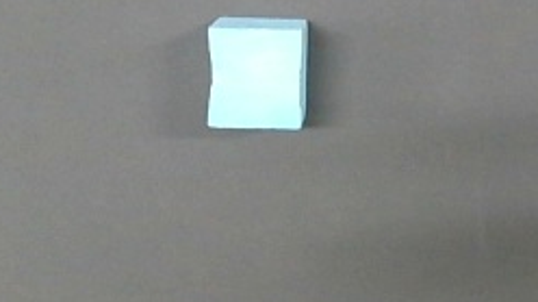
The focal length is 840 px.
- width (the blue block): 56 mm
